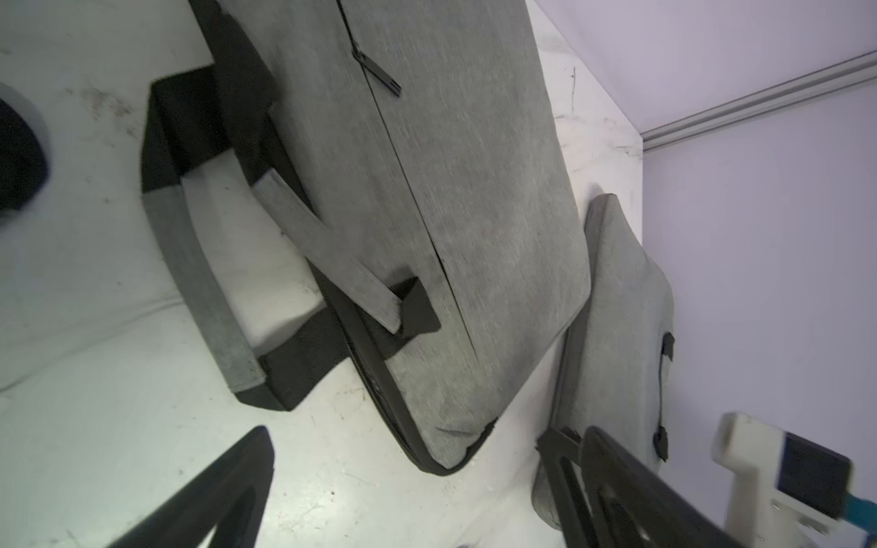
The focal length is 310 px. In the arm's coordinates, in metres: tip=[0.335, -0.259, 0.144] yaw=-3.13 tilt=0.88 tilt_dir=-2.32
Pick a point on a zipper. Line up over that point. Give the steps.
Zipper: pixel (363, 60)
Going straight down, the gripper lands at: (307, 379)
Offset right in the picture: about 0.009 m
Offset up in the picture: about 0.175 m
Picture right, in the arm's axes = (cos(yaw), sin(yaw)) = (cos(-3.13), sin(-3.13)) = (-1.000, -0.012)
Picture up, in the arm's axes = (-sin(yaw), cos(yaw)) = (0.012, -1.000)
Move = offset right * picture right + offset up * picture up = 0.009 * (-1.000, -0.012) + 0.175 * (0.012, -1.000) = (-0.007, -0.175) m
Target = tip + move = (0.335, -0.259) + (-0.007, -0.175) = (0.328, -0.434) m
Length of the move = sqrt((-0.007)^2 + (-0.175)^2) = 0.175 m
Lined up already (within 0.02 m)? 0.175 >= 0.02, so no
